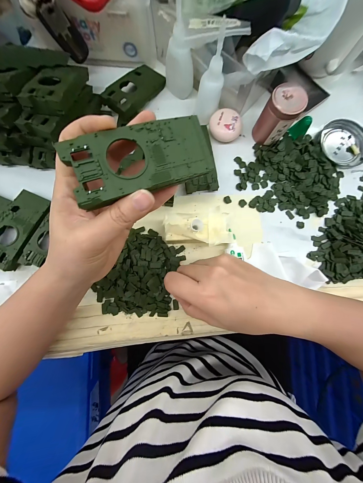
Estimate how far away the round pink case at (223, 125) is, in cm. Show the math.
Edges: (225, 108), (225, 143)
True span ≈ 5.3 cm
Span in the image = 143 - 108 = 35 px
Focal length ≈ 190 px
Depth = focal length * true span / span in the image = 190 * 5.3 / 35 = 28.8 cm
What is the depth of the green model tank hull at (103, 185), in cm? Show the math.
Edges: (60, 160), (209, 136)
True span ≈ 11.0 cm
Span in the image = sqrt((209 - 60)^2 + (160 - 136)^2) = 151 px
Depth = focal length * true span / span in the image = 190 * 11.0 / 151 = 13.8 cm
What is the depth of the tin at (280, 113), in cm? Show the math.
Edges: (297, 84), (264, 145)
True span ≈ 9.6 cm
Span in the image = sqrt((297 - 264)^2 + (145 - 84)^2) = 69 px
Depth = focal length * true span / span in the image = 190 * 9.6 / 69 = 26.4 cm
